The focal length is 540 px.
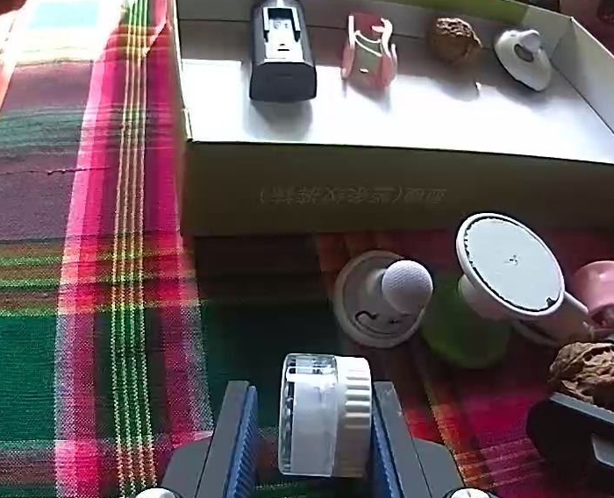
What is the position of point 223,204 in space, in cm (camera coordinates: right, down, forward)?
(-2.3, -1.2, 14.9)

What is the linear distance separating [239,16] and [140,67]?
63mm

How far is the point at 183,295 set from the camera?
0.481 feet

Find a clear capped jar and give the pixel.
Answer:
(324, 414)

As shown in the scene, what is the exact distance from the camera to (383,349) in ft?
0.487

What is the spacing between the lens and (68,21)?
236 millimetres

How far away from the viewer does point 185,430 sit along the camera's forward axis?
12.2 cm

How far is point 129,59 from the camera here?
0.221 meters

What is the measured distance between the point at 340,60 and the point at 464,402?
0.171 metres

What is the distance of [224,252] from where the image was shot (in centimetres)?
15.9

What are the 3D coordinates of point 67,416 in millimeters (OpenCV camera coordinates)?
(-58, 40, 117)

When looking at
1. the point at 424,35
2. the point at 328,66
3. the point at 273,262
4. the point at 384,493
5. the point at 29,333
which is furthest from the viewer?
the point at 424,35

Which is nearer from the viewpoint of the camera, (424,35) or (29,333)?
(29,333)

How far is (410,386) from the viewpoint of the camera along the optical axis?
0.467ft

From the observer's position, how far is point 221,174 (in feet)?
0.462

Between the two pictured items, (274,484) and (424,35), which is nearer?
(274,484)

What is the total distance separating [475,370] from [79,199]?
13.3 cm

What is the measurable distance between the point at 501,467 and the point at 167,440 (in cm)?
8.7
